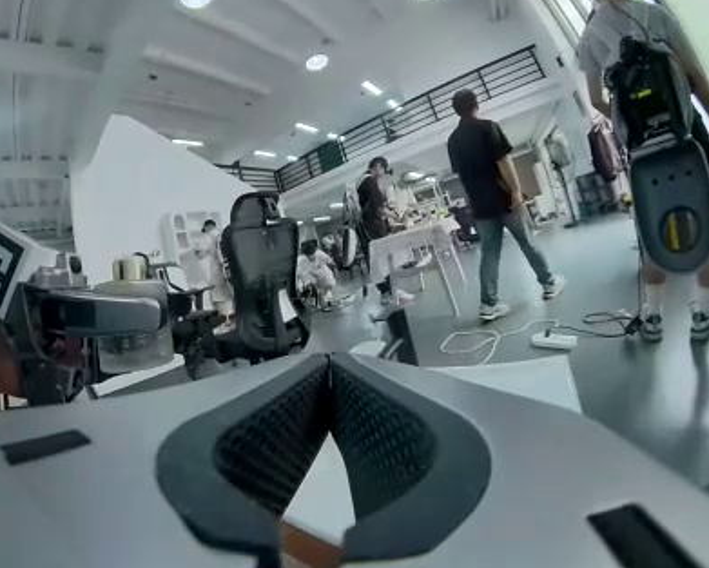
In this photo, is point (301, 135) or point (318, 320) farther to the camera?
point (301, 135)

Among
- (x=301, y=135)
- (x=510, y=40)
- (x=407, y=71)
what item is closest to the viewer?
(x=510, y=40)

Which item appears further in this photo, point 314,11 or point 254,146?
point 254,146

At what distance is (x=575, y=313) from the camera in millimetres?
1510

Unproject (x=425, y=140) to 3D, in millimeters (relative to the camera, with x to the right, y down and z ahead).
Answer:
(1708, -3234, 5645)

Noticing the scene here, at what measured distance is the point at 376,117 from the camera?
20.264 ft

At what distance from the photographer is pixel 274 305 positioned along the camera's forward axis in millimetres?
1343

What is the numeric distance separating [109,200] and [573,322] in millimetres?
4518

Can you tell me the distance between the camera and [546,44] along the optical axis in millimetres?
3264

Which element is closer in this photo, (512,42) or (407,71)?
(512,42)

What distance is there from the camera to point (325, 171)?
7160mm

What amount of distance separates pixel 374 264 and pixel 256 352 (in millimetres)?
1315

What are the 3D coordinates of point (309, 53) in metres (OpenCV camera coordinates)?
(-1.114, -5.973, 5.444)

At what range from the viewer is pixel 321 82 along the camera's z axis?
6197 mm

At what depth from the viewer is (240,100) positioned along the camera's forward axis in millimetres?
6393

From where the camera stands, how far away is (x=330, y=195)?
7.25 m

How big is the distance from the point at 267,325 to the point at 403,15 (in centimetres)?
768.3

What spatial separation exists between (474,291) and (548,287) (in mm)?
851

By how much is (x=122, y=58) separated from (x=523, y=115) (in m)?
6.73

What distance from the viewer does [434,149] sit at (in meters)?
5.87

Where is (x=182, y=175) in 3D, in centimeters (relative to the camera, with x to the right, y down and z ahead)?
(-289.4, -171.6, 377.8)

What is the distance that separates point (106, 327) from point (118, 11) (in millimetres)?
2189

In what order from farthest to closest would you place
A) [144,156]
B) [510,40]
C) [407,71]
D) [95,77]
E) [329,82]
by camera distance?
[329,82]
[407,71]
[510,40]
[144,156]
[95,77]
